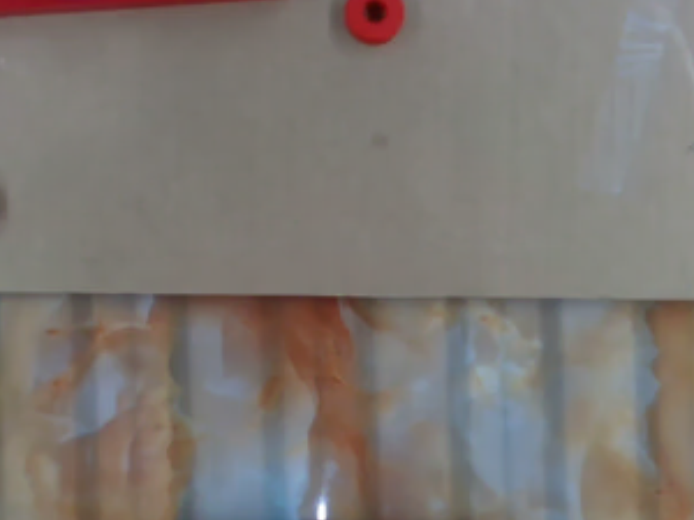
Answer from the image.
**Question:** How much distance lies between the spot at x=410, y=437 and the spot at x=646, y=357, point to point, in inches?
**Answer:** About 4.2 inches.

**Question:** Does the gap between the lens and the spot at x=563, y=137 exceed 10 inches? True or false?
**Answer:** true

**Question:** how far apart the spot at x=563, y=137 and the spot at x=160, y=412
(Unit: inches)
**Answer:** ~8.1 inches

